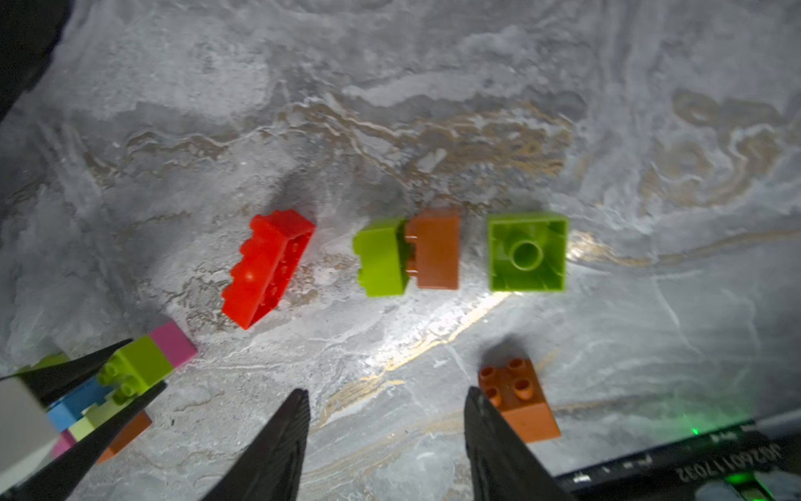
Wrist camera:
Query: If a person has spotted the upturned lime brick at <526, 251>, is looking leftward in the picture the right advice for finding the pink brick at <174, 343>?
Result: yes
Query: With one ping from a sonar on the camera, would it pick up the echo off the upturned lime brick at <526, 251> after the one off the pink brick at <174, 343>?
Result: no
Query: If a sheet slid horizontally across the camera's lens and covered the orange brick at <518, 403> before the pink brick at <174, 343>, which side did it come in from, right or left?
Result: right
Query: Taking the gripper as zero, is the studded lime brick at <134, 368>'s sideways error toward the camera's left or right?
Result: left
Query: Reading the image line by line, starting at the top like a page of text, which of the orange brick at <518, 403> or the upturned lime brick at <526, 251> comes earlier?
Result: the upturned lime brick
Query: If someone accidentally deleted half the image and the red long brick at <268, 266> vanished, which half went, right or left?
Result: left
